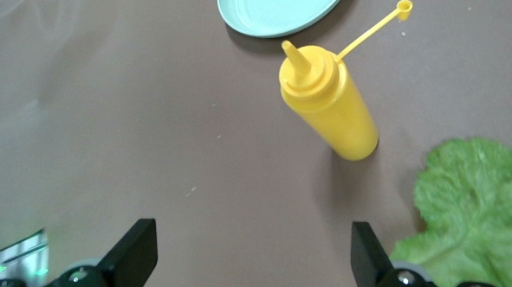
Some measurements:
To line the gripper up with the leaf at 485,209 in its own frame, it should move 0.177 m to the right and 0.035 m down.
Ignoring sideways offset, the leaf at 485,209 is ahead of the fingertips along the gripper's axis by 0.098 m.
